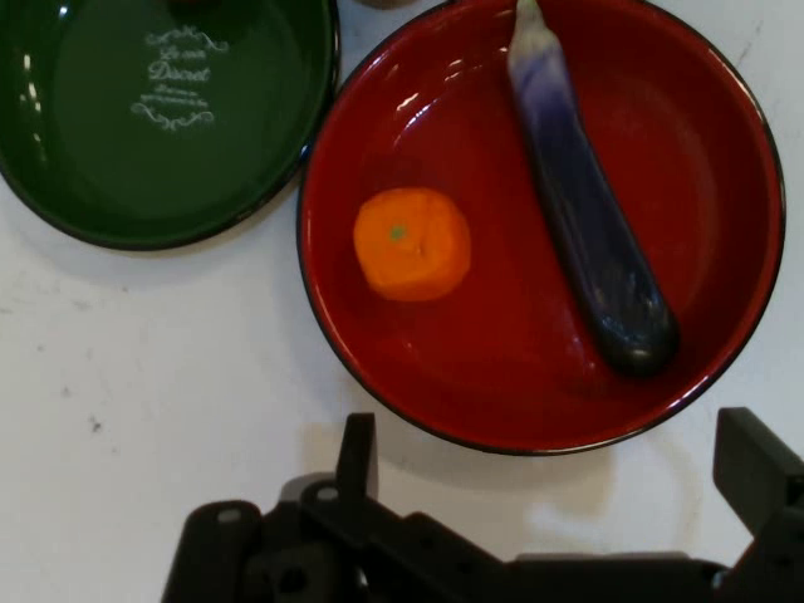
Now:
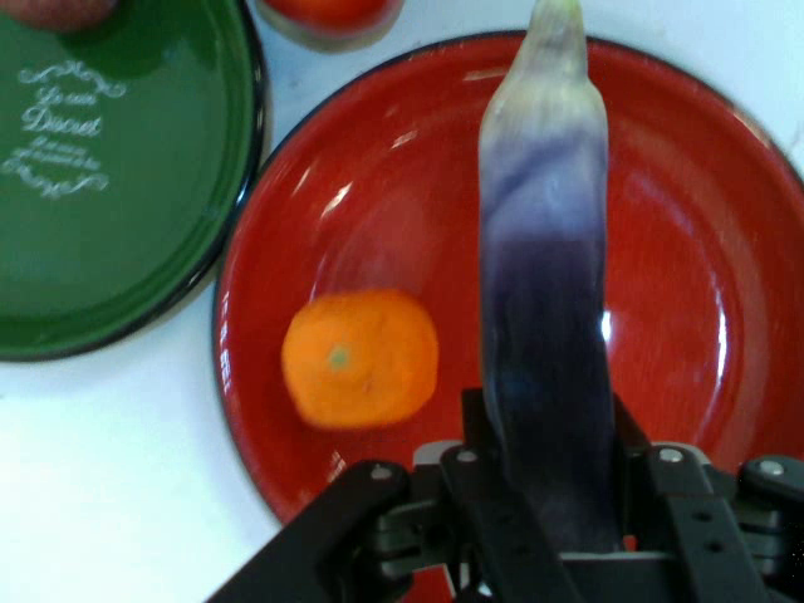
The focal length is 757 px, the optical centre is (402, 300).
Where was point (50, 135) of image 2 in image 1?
[170, 82]
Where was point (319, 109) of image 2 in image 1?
[381, 48]
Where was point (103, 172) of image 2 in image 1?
[211, 109]
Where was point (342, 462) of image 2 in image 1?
[400, 330]
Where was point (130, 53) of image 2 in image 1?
[232, 18]
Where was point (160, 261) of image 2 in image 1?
[254, 176]
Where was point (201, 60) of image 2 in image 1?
[288, 22]
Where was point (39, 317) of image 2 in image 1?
[160, 220]
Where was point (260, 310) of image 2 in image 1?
[333, 207]
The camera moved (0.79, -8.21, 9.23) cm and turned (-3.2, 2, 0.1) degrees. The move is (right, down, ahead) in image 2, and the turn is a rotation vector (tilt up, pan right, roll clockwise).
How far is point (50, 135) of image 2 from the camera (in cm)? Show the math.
Match in image 1: (170, 82)
Lens distortion: small
Without the rotation = (170, 82) rotated by (3.2, -2, -0.1) degrees = (136, 33)
Shift in y = 33 - 135 = -102 px
Pixels from centre = 33 - 300 = -267 px
Depth = (focal length × move down - pixels from centre × move ahead) / shift = (757 × (-8.21) - (-267) × 9.23) / (-102) = (-6214.97 - (-2464.41)) / (-102) = -3750.56 / (-102) = 36.8 cm
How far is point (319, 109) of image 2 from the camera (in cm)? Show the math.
Match in image 1: (381, 48)
Lens distortion: small
Without the rotation = (381, 48) rotated by (3.2, -2, -0.1) degrees = (353, 0)
Shift in y = 0 - 109 = -109 px
Pixels from centre = 0 - 300 = -300 px
Depth = (focal length × move down - pixels from centre × move ahead) / shift = (757 × (-8.21) - (-300) × 9.23) / (-109) = (-6214.97 - (-2769)) / (-109) = -3445.97 / (-109) = 31.6 cm
